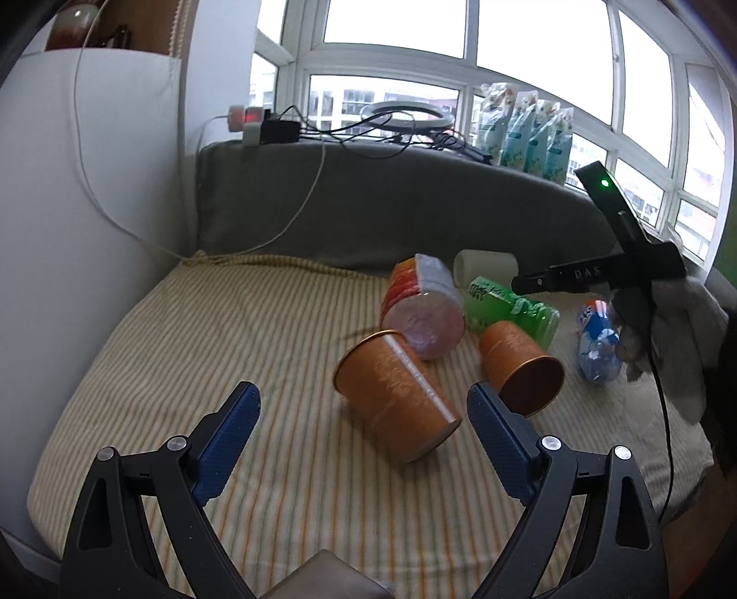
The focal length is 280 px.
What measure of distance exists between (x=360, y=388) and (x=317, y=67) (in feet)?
3.99

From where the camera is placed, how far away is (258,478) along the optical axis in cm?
16.5

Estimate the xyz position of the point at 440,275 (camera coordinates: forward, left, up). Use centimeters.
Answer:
(27.4, -7.7, 3.1)

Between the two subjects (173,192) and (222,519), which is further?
(173,192)

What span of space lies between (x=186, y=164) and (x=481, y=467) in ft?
1.97

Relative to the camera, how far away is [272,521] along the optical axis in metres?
0.14

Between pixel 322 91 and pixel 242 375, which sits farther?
pixel 322 91

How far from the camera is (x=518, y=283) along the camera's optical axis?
23.8 cm

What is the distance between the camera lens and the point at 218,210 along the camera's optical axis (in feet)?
1.40

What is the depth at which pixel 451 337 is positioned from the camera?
0.26 meters

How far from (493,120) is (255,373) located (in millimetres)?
659

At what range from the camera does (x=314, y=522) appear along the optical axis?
142mm

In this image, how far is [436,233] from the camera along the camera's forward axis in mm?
441

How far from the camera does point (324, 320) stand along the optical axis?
332 mm

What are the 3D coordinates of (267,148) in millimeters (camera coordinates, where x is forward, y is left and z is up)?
(382, 152, 251)

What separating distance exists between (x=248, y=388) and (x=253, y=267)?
35.9cm

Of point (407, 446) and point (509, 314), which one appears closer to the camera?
point (407, 446)

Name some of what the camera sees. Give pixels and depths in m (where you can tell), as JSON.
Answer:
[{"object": "white wall", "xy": [69, 231]}, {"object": "striped cushion", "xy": [207, 350], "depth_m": 0.265}]
